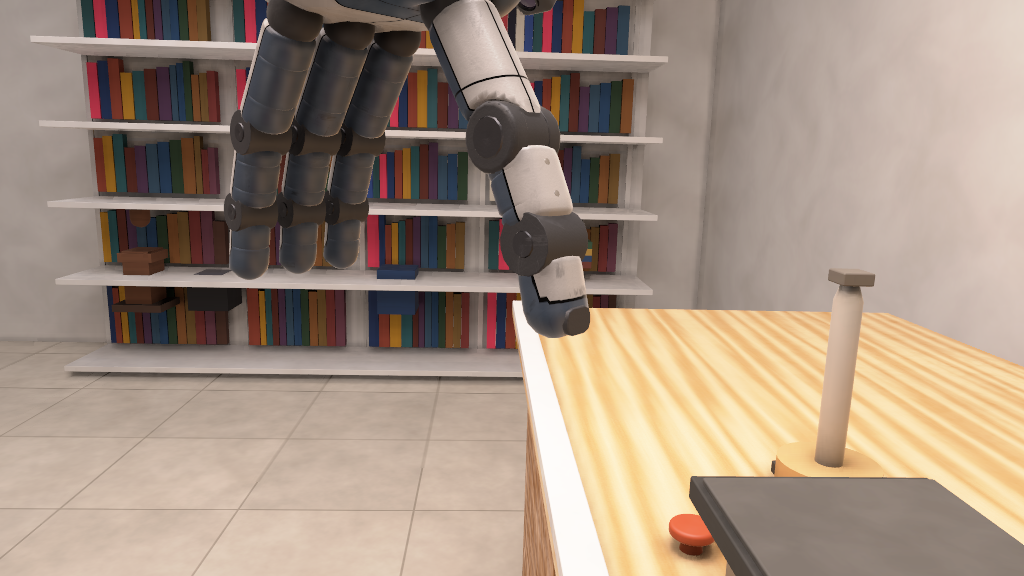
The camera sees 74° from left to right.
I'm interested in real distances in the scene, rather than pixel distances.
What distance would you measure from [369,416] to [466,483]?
0.813 metres

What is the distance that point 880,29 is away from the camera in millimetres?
2401

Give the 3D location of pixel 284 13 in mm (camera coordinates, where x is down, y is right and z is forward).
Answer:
(-95, -79, 238)

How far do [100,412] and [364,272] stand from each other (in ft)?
4.862

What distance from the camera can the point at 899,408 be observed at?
104.5cm

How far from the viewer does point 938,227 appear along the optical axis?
207.6 cm

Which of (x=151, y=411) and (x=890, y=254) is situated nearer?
(x=890, y=254)

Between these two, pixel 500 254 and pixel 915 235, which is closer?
pixel 915 235

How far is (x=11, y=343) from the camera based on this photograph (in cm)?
423.8

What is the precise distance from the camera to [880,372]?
4.014 ft

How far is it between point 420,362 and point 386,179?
1055 mm

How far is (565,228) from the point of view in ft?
0.671

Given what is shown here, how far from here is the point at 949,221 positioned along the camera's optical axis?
2.027m

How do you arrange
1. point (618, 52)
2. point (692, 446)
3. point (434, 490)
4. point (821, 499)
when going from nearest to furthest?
point (821, 499)
point (692, 446)
point (434, 490)
point (618, 52)

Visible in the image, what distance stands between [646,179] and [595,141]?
2.703 feet

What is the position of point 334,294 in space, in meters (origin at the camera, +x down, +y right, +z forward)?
(0.038, -1.038, 4.015)

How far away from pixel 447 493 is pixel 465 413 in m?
0.792

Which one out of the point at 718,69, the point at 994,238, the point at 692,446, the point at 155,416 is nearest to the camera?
the point at 692,446

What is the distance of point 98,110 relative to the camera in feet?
12.373

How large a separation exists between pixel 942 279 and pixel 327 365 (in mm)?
2909

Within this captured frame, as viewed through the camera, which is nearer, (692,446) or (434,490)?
(692,446)

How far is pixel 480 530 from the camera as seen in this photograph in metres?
2.273

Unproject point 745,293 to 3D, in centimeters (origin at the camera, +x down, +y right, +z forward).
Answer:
(2.9, 122.2, 359.3)
